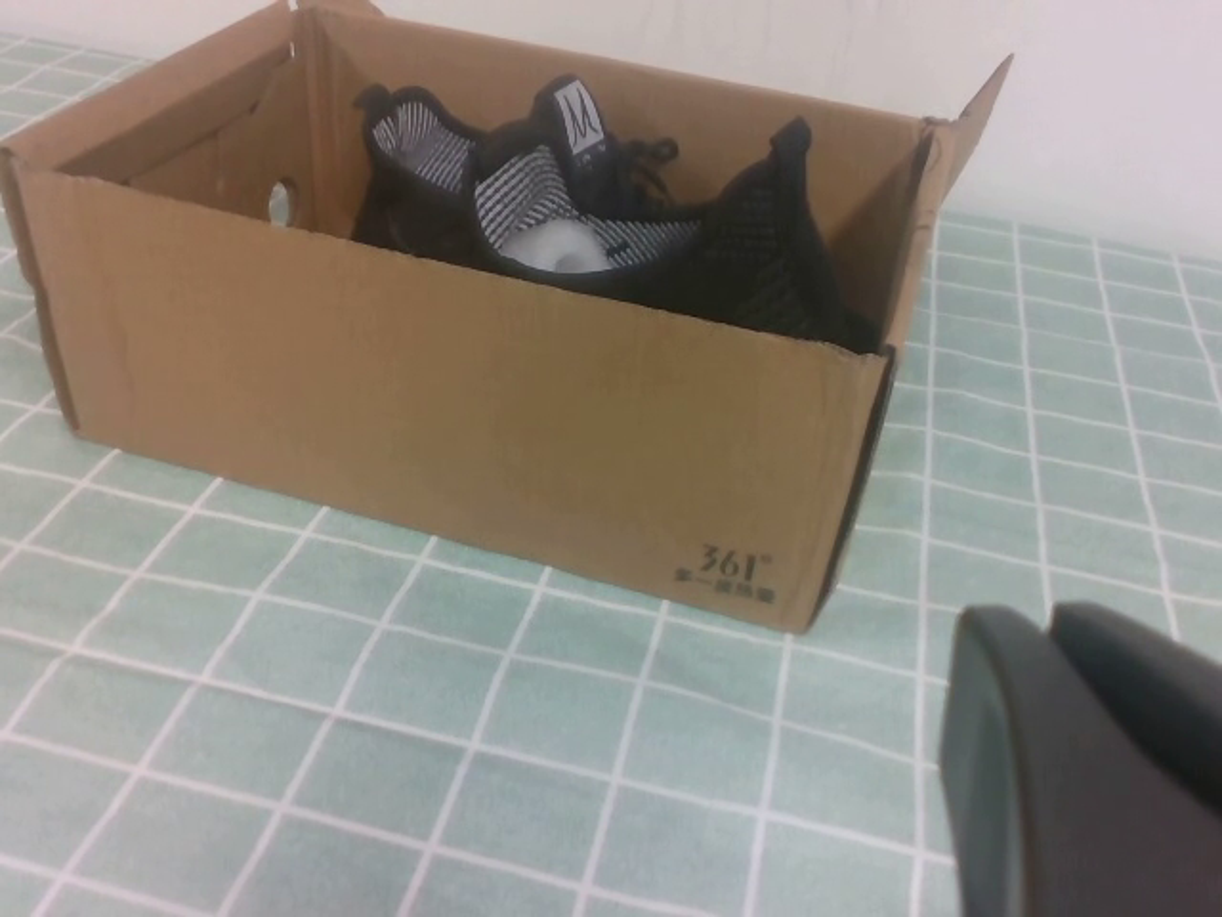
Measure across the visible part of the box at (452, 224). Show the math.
Actual span ≈ 30.2 cm
Edges: (52, 114), (899, 347)
Span in pixels = √((899 - 52)² + (347 - 114)²) = 878 px
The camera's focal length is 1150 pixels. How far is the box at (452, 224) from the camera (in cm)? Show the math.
Depth = focal length × actual span / span in pixels = 1150 × 30.2 / 878 = 39.6 cm
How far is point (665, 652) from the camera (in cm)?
39.9
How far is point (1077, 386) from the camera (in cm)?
56.3
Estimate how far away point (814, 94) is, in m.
0.69
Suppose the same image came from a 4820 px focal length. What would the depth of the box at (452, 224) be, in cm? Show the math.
Depth = focal length × actual span / span in pixels = 4820 × 30.2 / 878 = 165.8 cm
